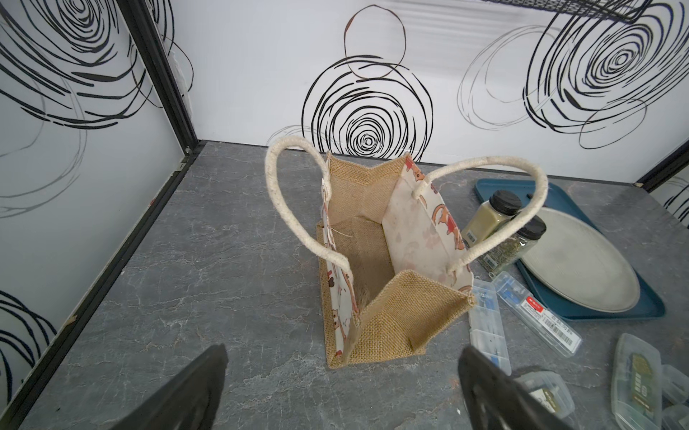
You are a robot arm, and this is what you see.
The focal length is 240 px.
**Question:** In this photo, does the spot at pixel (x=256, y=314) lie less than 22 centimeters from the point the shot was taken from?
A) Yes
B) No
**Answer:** B

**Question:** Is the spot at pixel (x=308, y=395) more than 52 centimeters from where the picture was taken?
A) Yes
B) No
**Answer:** B

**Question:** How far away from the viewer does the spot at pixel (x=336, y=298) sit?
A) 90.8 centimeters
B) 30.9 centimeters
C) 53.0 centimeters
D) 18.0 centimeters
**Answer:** B

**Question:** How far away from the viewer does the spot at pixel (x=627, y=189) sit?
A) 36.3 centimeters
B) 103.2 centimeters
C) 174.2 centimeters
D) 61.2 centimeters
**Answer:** D

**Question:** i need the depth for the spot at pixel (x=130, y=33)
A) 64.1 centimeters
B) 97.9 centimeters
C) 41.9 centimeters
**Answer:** C

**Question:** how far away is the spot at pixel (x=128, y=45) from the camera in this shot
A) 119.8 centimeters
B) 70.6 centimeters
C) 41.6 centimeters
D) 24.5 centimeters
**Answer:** C

